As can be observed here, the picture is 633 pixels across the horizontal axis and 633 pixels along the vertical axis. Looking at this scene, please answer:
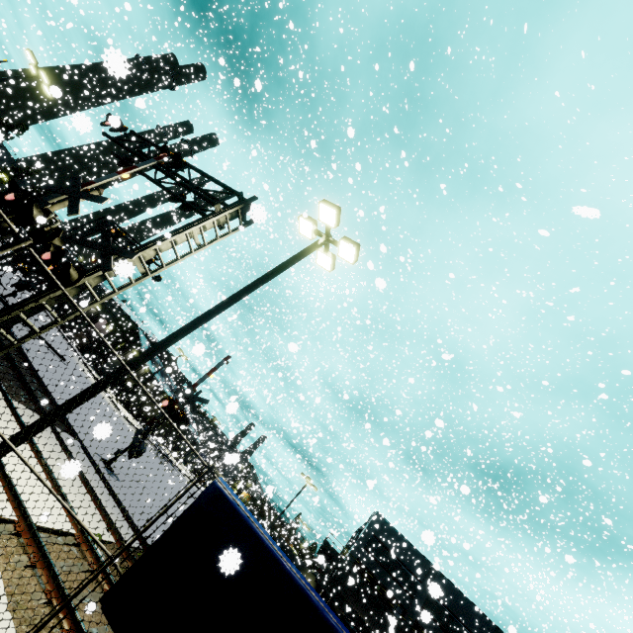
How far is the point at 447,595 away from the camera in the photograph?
3622 cm

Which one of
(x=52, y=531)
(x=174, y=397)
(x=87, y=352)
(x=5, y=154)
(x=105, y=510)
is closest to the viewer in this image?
(x=52, y=531)

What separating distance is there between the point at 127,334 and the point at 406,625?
49.7 metres

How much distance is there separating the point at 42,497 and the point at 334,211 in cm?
1031

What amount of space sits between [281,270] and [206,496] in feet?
19.8

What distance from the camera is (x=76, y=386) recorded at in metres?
24.6

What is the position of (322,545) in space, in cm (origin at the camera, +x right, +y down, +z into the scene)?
(78, 2790, 3856)

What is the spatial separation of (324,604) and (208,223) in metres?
9.13

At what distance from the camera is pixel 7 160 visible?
79.6 m

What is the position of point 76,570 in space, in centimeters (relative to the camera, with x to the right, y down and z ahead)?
(-512, 542, 676)

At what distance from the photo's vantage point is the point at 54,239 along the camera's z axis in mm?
7480

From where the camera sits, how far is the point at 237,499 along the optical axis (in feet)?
16.2

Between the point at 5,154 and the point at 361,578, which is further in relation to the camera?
the point at 5,154

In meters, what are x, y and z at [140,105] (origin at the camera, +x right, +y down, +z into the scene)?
(-3.18, -3.83, 5.73)

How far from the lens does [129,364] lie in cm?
697

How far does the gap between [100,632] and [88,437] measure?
13.2 metres

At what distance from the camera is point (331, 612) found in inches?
163

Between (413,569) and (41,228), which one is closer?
(41,228)

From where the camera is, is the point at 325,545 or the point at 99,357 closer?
the point at 325,545

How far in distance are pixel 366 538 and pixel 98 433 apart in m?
45.6

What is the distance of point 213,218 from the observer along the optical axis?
9.54 metres

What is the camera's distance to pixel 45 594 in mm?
5293

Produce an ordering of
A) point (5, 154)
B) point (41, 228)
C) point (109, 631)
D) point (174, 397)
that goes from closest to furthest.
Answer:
point (109, 631) < point (41, 228) < point (174, 397) < point (5, 154)
